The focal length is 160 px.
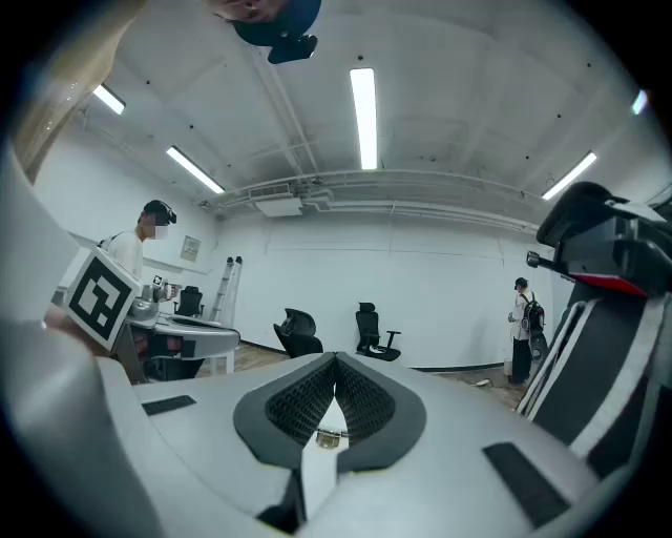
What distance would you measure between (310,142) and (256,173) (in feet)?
4.48

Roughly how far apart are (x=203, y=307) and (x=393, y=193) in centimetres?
451.2

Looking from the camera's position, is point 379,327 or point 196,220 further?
point 196,220

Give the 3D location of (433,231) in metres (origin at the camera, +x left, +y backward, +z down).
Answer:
(-1.824, -2.682, -0.779)

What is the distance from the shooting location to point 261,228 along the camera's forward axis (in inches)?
127.20

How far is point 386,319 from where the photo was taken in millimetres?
2515

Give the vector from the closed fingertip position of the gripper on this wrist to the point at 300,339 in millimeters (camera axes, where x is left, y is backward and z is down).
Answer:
(242, -929, 412)

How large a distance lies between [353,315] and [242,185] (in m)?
3.57

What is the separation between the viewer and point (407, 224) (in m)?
2.78

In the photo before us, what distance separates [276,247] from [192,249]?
2.12m

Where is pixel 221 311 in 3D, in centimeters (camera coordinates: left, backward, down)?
(237.7, -278.6, 79.7)

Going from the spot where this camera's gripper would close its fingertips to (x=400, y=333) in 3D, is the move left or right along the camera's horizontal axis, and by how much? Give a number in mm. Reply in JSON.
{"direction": "right", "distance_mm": 1009}

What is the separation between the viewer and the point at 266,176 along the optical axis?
273.0cm

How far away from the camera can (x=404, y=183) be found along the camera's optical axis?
2.44m

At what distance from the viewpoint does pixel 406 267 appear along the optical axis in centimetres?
263.2

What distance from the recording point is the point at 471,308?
2.30m

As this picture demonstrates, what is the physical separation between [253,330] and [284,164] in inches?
125.79

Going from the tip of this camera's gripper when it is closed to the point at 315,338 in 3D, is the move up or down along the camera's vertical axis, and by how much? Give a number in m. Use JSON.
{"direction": "down", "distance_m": 0.388}

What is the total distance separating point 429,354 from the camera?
7.508ft

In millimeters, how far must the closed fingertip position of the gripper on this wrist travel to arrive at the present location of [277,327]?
1186

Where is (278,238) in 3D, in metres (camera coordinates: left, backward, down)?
(1.194, -3.112, -0.716)

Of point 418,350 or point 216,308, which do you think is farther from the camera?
point 216,308

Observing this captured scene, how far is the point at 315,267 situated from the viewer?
2.86m

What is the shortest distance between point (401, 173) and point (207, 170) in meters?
3.83
